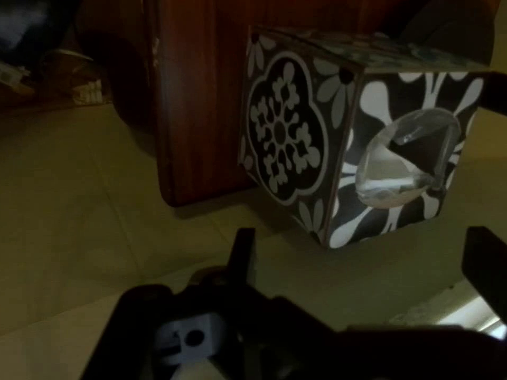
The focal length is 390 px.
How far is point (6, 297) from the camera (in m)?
0.311
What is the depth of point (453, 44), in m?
0.353
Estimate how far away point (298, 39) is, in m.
0.241
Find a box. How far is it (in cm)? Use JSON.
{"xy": [359, 106], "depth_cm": 20.0}
